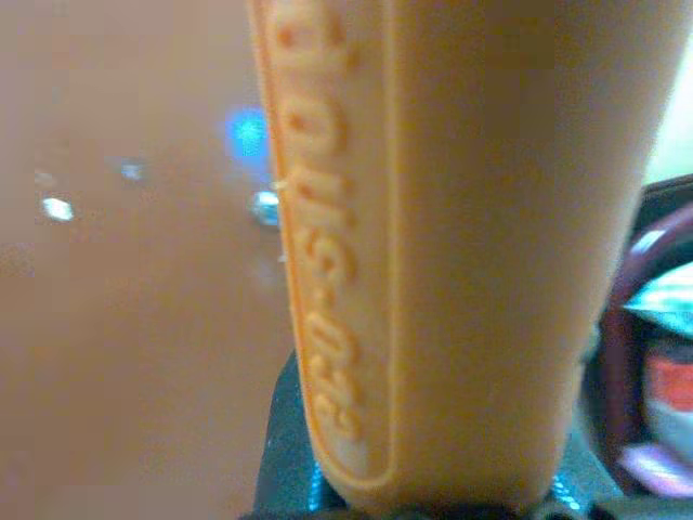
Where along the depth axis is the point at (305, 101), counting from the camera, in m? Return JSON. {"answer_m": 0.049}
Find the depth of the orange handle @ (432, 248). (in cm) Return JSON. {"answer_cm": 4.9}
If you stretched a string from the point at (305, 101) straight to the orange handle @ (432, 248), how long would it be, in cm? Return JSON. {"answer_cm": 2.2}
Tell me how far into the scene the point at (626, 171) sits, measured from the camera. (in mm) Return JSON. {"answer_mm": 46}
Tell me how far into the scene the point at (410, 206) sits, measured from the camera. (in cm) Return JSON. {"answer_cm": 4.8}
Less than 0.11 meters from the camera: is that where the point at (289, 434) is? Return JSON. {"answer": true}
